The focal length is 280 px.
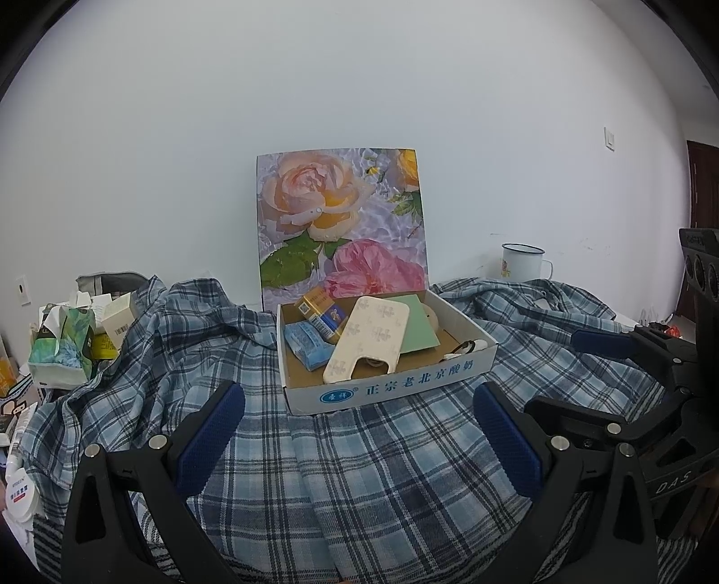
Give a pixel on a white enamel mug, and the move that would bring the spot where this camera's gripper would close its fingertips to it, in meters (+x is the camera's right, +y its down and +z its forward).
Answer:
[521, 263], offset (0.352, -0.121, 0.390)

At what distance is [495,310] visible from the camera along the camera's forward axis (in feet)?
1.346

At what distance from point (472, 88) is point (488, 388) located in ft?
2.368

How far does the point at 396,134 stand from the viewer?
49.6 cm

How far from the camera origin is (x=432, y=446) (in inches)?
8.32

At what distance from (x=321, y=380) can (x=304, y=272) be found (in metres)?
0.217

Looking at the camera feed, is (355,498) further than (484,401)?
Yes

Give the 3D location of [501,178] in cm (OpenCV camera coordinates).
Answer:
(35.8, -31.4, 58.0)

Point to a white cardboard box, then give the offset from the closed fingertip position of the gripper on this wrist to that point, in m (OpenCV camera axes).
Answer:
(396, 389), offset (0.037, 0.051, 0.134)

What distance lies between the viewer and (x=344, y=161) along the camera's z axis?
1.484ft

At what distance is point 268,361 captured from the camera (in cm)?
33.6

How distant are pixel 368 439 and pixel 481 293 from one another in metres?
0.321

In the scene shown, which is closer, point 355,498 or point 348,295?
point 355,498

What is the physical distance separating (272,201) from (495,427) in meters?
0.466

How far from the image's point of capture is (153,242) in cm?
44.6

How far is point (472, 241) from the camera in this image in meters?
0.621

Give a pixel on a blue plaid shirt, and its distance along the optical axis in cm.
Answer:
[360,472], 19.1 cm

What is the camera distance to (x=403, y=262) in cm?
48.3

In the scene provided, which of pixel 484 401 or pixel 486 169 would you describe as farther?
pixel 486 169

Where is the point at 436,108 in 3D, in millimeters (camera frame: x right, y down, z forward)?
(172, -435, 490)

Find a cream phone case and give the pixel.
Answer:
[369, 337]
